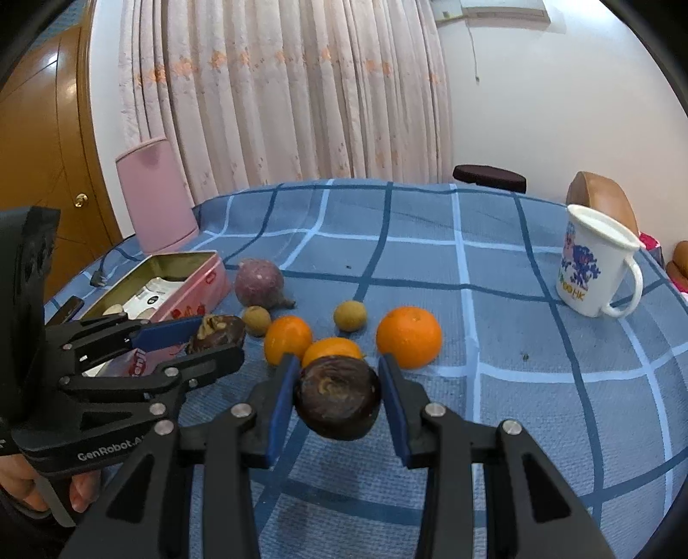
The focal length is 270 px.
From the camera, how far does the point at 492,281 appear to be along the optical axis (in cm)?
24.5

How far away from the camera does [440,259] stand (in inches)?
11.48

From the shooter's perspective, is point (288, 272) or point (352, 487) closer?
point (352, 487)

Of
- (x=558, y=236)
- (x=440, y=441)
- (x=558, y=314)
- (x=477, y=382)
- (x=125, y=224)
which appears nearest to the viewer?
(x=440, y=441)

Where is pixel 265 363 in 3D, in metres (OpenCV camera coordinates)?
(-0.056, 0.054, 0.198)

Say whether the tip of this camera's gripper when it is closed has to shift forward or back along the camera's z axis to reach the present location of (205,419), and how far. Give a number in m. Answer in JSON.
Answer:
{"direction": "forward", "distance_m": 0.027}

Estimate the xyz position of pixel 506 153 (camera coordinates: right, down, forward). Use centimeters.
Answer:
(151.2, -125.3, 172.7)

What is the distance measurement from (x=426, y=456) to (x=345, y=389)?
0.154 feet

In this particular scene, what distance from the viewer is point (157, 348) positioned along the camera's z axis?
0.145 metres

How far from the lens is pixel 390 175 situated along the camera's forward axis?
1710 mm

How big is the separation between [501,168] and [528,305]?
237.2 cm

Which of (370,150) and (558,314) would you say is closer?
(558,314)

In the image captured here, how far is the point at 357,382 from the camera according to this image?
0.347 feet

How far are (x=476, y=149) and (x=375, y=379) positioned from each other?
8.521 feet

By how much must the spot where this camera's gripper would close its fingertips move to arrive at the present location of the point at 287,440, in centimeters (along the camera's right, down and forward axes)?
(-3.2, 5.4, 1.4)

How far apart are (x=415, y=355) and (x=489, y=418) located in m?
0.067

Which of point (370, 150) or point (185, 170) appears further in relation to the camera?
point (370, 150)

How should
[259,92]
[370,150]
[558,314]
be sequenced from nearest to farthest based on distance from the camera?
[558,314] < [259,92] < [370,150]

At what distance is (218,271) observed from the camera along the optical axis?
27.0cm

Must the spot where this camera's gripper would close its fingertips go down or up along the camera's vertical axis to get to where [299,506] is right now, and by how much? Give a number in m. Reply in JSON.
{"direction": "down", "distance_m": 0.079}

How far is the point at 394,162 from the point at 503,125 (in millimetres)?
1174

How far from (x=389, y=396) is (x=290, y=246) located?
0.973ft

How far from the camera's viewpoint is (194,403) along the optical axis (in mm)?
165

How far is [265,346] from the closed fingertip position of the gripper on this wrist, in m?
0.078

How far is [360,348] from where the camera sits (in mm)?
201

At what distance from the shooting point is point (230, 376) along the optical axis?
188 millimetres

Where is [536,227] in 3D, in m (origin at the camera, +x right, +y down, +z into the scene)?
(0.285, -0.095, 0.285)
